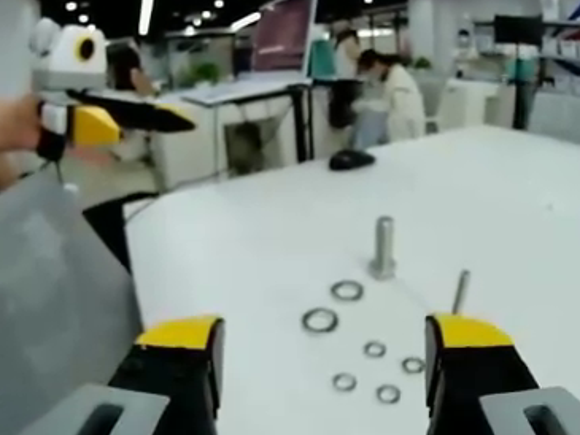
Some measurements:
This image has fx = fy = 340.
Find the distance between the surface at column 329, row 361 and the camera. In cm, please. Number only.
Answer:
25.4
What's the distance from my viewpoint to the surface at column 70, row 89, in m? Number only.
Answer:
0.266
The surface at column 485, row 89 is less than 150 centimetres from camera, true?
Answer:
Nope.
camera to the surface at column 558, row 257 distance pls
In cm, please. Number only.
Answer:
31.9
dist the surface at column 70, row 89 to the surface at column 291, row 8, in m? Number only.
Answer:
0.675
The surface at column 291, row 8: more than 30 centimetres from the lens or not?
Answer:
Yep.
